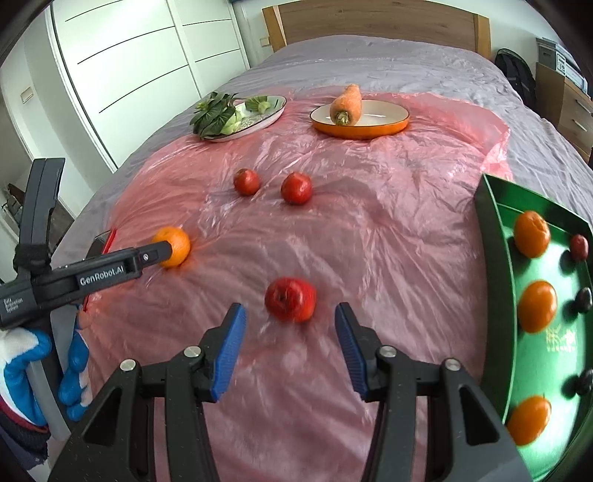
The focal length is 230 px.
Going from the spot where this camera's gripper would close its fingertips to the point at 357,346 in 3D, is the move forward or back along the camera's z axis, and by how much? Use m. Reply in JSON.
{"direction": "back", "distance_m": 0.048}

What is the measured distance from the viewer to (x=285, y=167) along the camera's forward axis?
0.270 m

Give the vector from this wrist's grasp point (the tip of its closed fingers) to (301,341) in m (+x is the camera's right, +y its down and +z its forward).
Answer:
(0.007, 0.025, 0.015)

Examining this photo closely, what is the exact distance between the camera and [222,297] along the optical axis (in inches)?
7.07

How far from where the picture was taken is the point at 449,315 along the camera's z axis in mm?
126

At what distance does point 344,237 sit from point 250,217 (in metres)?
0.099

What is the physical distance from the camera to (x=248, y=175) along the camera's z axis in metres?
0.250

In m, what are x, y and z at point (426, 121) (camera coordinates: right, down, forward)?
(0.232, -0.214, 0.290)

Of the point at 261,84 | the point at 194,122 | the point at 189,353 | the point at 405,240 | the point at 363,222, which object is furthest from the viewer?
the point at 261,84

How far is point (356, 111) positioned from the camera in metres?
0.296

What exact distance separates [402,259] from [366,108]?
1.075 feet

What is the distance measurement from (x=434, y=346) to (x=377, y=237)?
9.7cm

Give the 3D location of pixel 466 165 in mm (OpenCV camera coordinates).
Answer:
(217, -102, 204)

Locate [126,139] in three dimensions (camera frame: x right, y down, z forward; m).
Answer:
(-0.754, -0.505, 0.768)

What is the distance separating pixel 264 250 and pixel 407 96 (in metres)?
0.397

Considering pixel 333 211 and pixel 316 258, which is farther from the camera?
pixel 333 211

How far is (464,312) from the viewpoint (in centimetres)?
12.3

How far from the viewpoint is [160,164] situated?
34.4 centimetres

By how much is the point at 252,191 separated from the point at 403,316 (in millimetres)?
202

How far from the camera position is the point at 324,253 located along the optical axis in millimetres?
181

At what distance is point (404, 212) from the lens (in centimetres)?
18.4

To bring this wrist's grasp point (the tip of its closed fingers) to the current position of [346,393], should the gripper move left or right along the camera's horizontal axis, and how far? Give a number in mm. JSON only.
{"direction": "right", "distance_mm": 34}

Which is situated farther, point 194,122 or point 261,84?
point 261,84

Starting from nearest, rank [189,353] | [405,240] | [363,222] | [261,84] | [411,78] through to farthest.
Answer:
1. [189,353]
2. [405,240]
3. [363,222]
4. [411,78]
5. [261,84]

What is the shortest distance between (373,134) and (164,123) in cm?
113.6

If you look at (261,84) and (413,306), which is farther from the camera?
(261,84)

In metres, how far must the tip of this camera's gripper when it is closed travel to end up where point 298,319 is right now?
0.022
